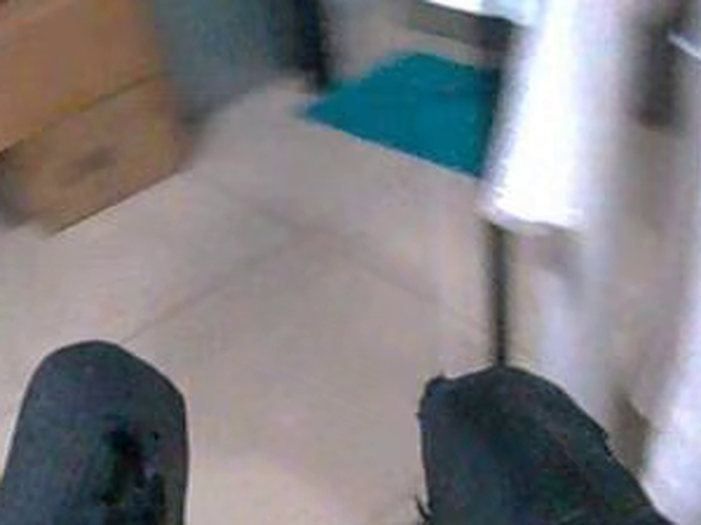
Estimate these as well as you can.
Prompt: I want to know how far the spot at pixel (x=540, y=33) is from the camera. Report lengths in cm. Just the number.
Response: 60.5

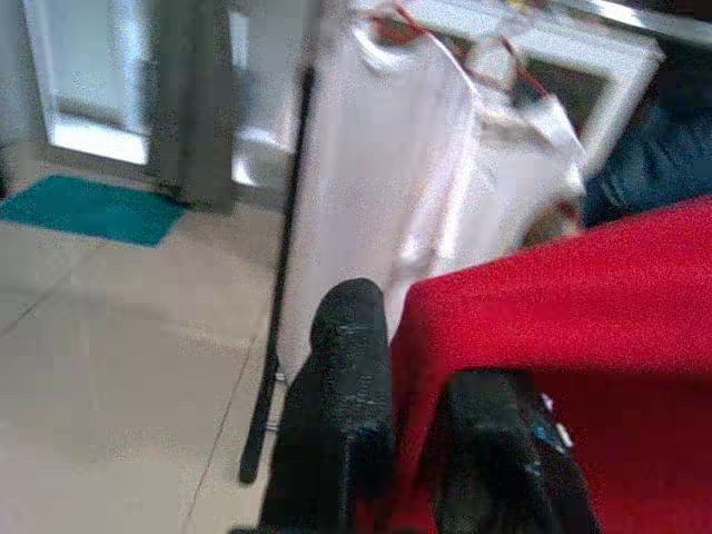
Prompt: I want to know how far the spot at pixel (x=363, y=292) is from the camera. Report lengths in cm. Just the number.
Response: 7.8

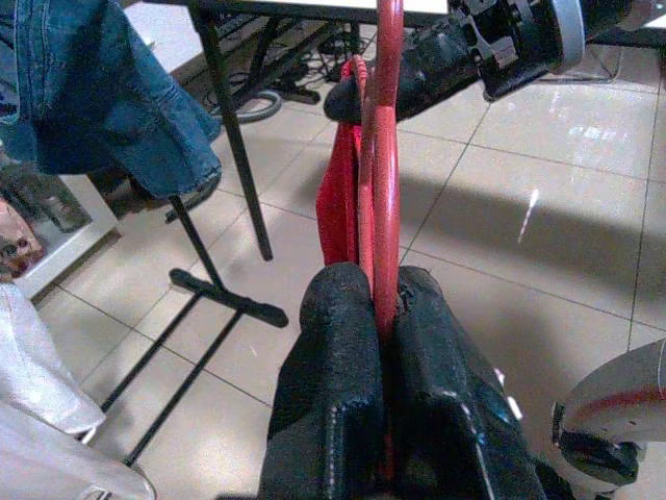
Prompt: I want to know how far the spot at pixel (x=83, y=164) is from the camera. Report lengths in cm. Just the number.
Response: 72.5

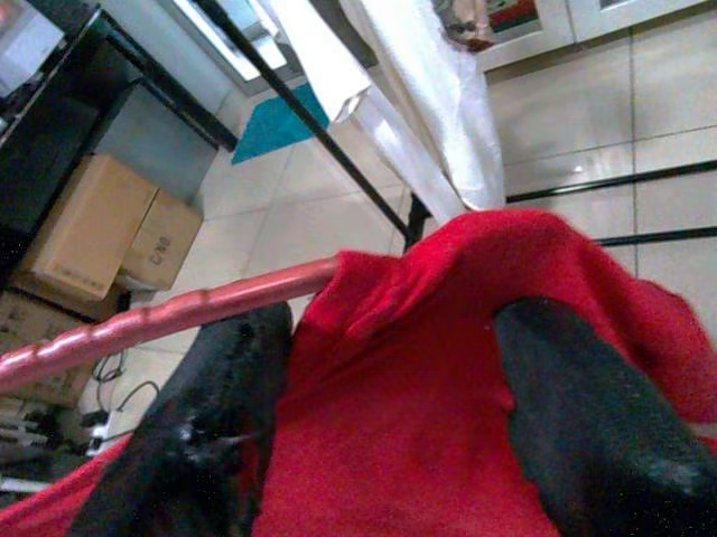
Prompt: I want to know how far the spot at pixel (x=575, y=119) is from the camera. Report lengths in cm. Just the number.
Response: 102.2

